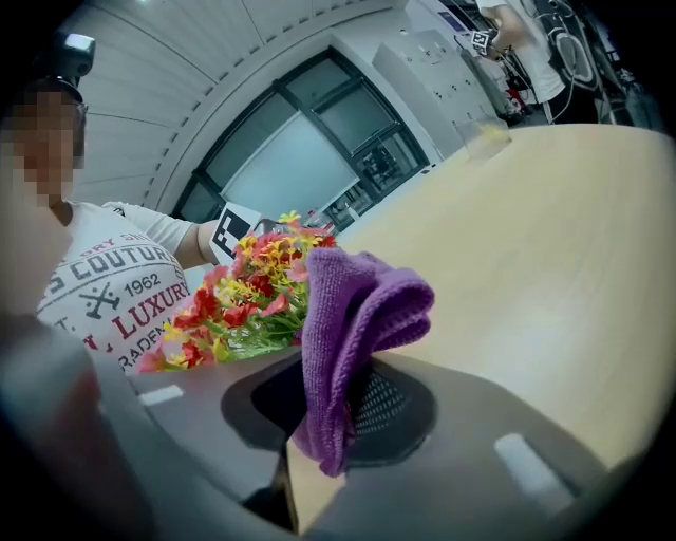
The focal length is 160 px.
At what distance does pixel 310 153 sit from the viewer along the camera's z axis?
1956 mm

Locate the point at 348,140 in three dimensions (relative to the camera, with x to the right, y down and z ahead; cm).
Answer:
(21.3, -180.7, 185.8)

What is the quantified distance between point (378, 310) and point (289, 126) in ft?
8.939

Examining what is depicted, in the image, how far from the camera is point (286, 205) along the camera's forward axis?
2.280 m

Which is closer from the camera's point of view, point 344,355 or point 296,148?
point 344,355

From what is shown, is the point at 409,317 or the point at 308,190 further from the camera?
the point at 308,190

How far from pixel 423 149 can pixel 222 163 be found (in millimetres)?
3069

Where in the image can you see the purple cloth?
[354,318]

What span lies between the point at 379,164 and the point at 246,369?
8.562ft

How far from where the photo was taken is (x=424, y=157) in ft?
6.073

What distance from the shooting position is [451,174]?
34.0 cm

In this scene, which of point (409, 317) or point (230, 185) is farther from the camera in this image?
point (230, 185)

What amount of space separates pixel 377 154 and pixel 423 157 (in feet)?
2.248

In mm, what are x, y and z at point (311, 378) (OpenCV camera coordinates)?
(-11, 57, 73)

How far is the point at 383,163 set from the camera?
2.009 m

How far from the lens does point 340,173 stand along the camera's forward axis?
6.851ft

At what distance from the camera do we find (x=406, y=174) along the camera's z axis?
2071 mm

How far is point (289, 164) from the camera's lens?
79.34 inches
